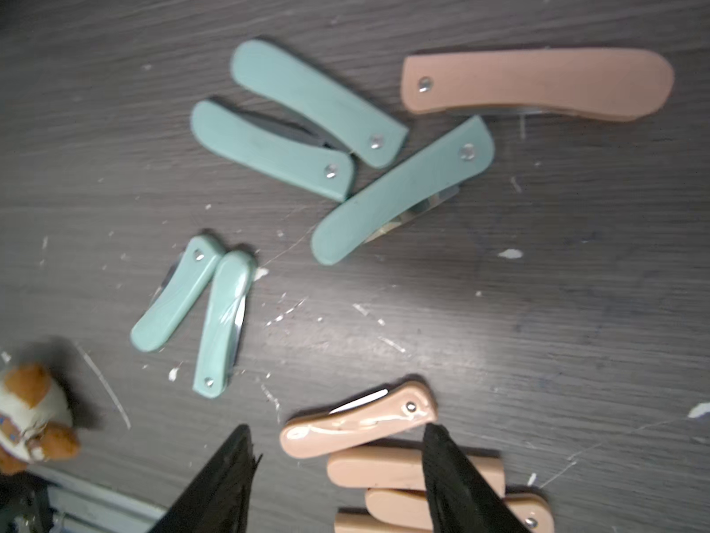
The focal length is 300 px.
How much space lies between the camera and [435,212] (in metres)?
0.15

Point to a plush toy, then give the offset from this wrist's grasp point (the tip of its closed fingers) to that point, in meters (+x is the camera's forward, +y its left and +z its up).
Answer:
(25,415), offset (0.116, 0.242, -0.051)

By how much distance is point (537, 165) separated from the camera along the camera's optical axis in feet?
0.44

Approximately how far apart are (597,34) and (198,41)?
0.19 meters

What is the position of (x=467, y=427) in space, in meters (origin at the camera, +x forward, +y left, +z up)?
(0.165, -0.062, -0.083)

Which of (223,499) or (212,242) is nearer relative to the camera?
(223,499)

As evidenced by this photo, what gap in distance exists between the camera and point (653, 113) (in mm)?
122

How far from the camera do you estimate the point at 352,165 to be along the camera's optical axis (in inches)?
5.93

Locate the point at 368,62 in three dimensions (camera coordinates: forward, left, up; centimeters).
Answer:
(14.4, -0.6, 9.1)

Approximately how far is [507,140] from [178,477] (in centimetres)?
31.5

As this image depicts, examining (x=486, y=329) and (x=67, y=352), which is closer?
(x=486, y=329)

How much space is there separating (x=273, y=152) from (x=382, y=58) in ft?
0.22

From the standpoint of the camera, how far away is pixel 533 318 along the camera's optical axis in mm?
147

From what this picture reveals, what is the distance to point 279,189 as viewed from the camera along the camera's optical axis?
16.9cm

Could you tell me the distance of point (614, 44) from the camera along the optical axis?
0.12m

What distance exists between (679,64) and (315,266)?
0.17m

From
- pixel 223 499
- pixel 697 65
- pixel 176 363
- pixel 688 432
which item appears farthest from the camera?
pixel 176 363

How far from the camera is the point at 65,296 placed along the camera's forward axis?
230 mm
